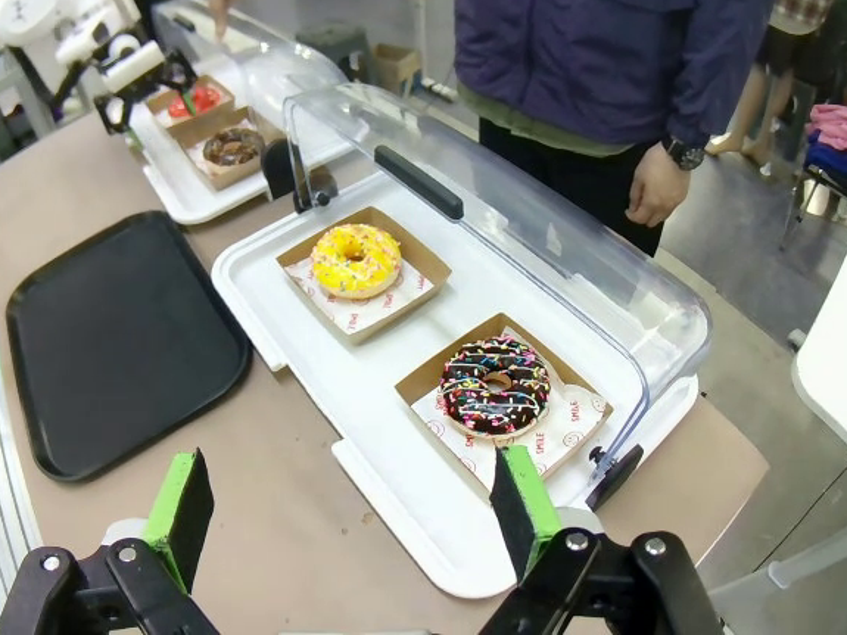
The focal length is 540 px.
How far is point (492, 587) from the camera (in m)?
0.352
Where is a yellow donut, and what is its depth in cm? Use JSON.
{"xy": [357, 258], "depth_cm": 58.5}
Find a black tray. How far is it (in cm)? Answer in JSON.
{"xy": [127, 344], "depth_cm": 58.7}
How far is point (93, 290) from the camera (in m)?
0.646
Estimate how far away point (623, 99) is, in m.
0.519
